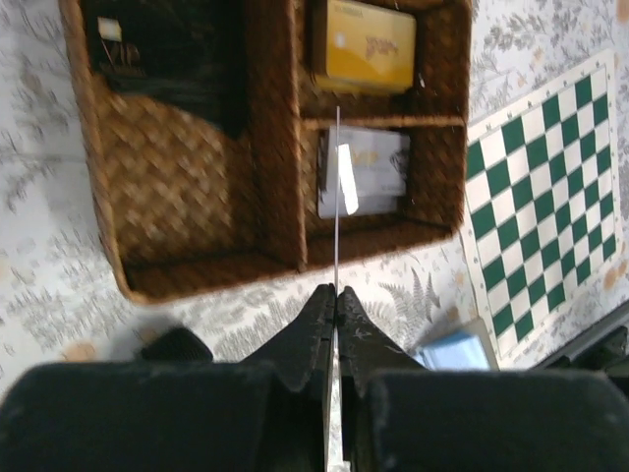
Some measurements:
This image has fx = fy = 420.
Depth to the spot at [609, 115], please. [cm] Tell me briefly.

Looking through the camera, the spot at [609, 115] is about 56.5 centimetres away.

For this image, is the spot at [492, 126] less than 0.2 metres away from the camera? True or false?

False.

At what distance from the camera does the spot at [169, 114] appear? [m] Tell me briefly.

The camera is separated from the spot at [169, 114] by 0.293 metres.

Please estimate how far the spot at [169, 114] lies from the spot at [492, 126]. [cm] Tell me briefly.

The estimated distance from the spot at [492, 126] to the spot at [169, 114] is 33.5 centimetres.

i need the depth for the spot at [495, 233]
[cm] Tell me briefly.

From the lens, the spot at [495, 233] is about 49.0 centimetres away.

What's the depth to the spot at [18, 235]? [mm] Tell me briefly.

From the viewpoint of this photo, the spot at [18, 235] is 268 millimetres away.

